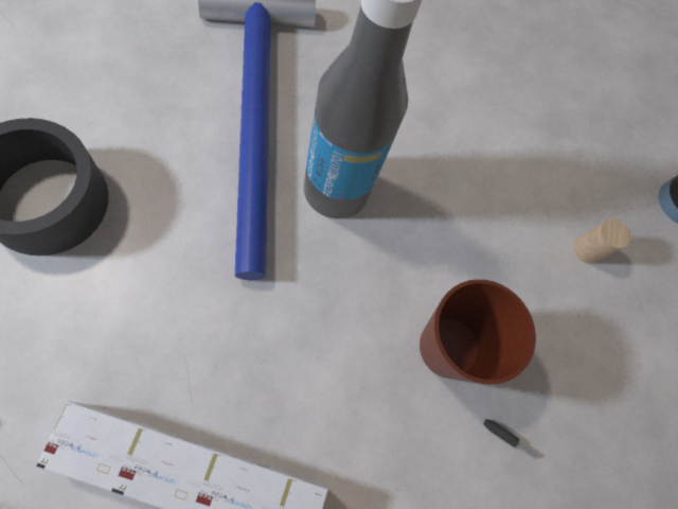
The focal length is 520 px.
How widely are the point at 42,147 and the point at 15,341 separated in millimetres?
156

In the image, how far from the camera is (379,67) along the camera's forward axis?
11.47 inches

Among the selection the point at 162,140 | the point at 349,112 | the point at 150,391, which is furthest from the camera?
the point at 162,140

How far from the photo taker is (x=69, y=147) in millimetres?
400

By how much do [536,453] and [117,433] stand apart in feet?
1.027

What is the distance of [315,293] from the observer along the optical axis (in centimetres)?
43.6

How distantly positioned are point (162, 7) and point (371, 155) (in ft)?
0.982

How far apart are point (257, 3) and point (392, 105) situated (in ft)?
0.825

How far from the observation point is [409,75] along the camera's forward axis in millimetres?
521

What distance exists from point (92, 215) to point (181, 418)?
0.173 meters

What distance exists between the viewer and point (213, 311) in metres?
0.420

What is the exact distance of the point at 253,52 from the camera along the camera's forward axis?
0.475 metres

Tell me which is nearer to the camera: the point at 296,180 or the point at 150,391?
the point at 150,391

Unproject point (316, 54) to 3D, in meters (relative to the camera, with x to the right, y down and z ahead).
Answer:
(-0.022, -0.197, 0.514)

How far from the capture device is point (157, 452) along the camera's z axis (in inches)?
13.65

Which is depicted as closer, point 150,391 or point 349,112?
point 349,112

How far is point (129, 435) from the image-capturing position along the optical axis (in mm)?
348

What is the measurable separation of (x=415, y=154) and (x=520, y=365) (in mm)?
222

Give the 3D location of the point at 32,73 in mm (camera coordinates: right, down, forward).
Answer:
(-274, -162, 466)

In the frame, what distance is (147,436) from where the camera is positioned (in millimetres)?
349

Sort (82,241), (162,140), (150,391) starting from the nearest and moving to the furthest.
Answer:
1. (150,391)
2. (82,241)
3. (162,140)

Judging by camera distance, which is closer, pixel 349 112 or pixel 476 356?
pixel 349 112

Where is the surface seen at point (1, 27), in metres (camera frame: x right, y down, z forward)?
(-0.309, -0.208, 0.478)
